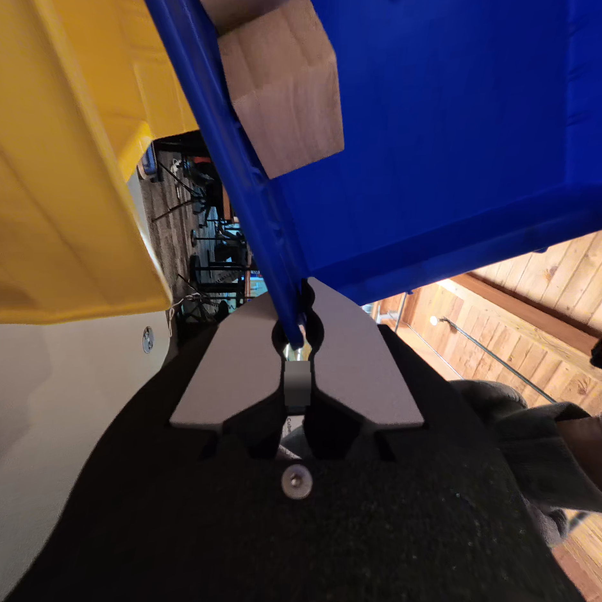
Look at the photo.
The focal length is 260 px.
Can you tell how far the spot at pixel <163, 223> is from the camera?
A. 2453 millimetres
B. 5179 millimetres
A

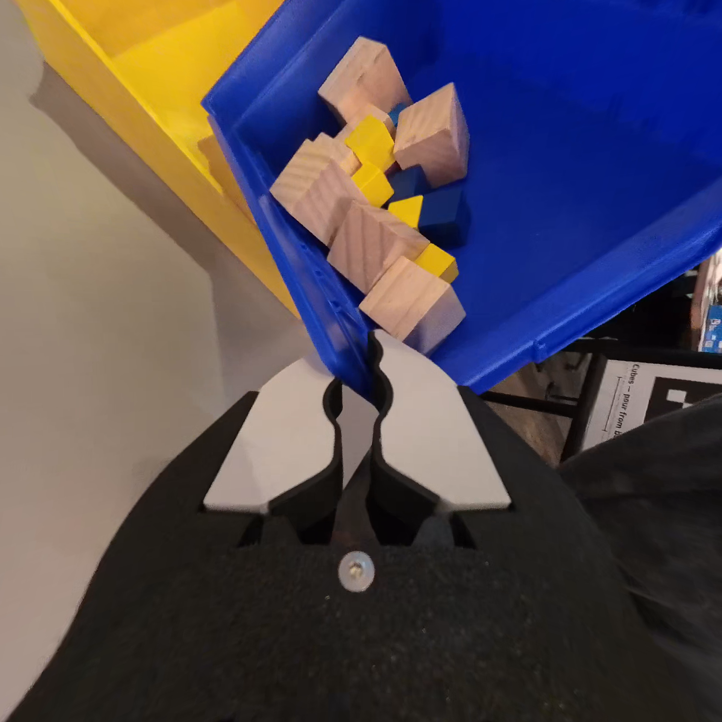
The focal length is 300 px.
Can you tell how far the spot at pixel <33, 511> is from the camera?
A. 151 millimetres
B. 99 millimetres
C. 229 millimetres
C

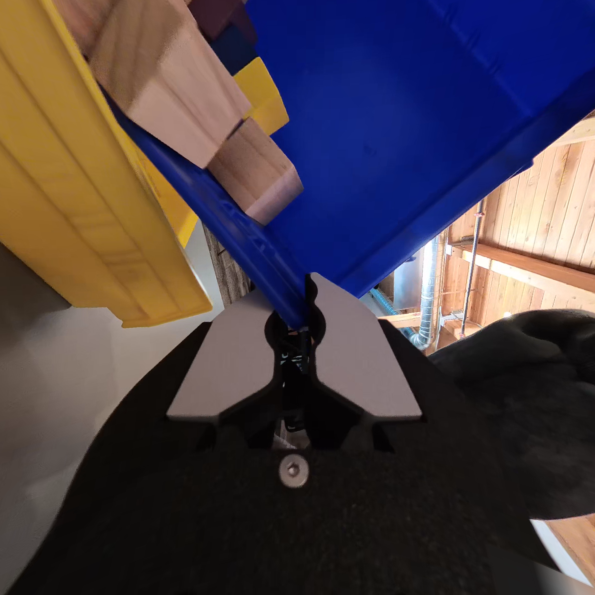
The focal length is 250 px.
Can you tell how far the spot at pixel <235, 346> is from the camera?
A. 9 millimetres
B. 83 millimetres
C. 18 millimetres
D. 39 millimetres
B

